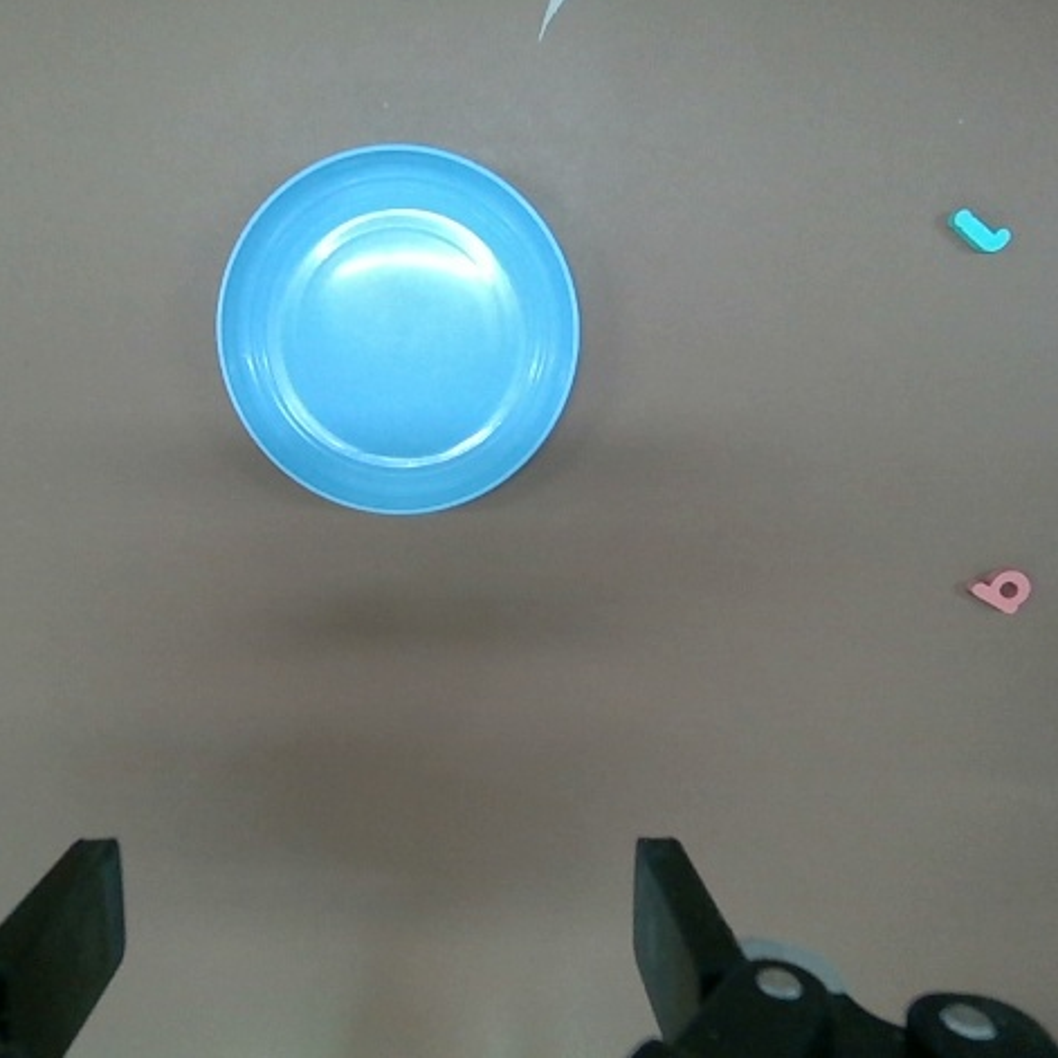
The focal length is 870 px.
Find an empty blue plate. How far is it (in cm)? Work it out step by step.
Location: (396, 331)
Edge pixels: (267, 199), (528, 459)
Size in pixels = √((528 − 267)² + (459 − 199)²) = 368 px
Physical size ≈ 19.8 cm
Depth = focal length × physical size ÷ size in pixels = 870 × 19.8 ÷ 368 = 46.8 cm
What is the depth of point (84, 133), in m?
0.47
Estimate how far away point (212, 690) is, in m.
0.55
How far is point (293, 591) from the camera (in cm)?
53.5
